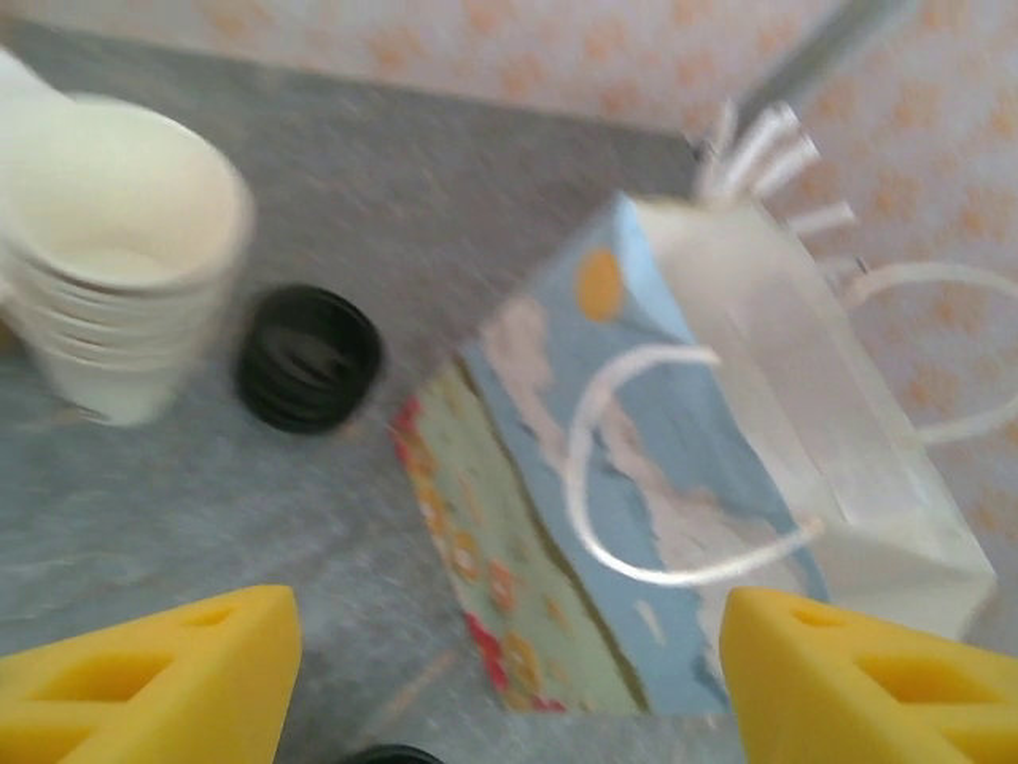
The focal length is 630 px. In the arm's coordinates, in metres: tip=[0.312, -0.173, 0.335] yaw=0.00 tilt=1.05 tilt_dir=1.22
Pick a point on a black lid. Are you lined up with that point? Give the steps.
Black lid: pixel (309, 365)
Spot straight below the gripper: (214, 695)
Error right in the picture: about 0.011 m
Error up in the picture: about 0.186 m
Picture right, in the arm's axes = (cos(yaw), sin(yaw)) = (cos(0.00), sin(0.00)) = (1.000, 0.000)
Picture up, in the arm's axes = (-sin(yaw), cos(yaw)) = (0.000, 1.000)
Move = error right * picture right + error up * picture up = 0.011 * (1.000, 0.000) + 0.186 * (0.000, 1.000) = (0.011, 0.186) m
Target = tip + move = (0.312, -0.173) + (0.011, 0.186) = (0.323, 0.013) m
Length of the move = sqrt(0.011^2 + 0.186^2) = 0.186 m
Lined up (within 0.02 m)? 0.186 >= 0.02, so no
